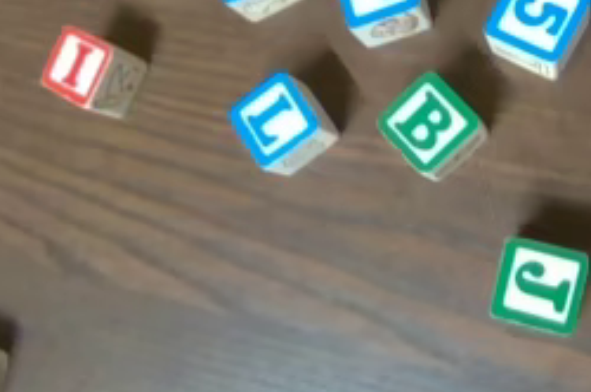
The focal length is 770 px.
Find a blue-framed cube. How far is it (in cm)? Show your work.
Location: (540, 20)
Opposite edges: (499, 0), (577, 39)
Apparent size = sqrt((577 - 499)^2 + (39 - 0)^2) = 87 px
Physical size ≈ 3.2 cm
Depth = focal length * physical size / apparent size = 770 * 3.2 / 87 = 28.3 cm
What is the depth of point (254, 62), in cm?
35.1
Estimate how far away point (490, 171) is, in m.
0.314
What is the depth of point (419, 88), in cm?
29.5
